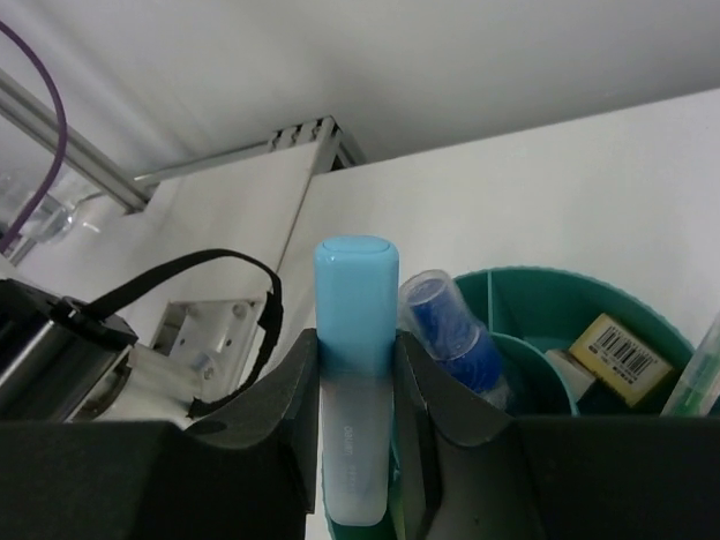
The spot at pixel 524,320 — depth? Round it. 22 centimetres
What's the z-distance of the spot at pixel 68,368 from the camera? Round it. 26 centimetres
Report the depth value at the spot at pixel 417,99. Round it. 49 centimetres
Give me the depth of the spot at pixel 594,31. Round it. 39 centimetres
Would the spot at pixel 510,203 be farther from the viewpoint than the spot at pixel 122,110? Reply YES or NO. NO
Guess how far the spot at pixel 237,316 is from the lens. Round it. 40 centimetres
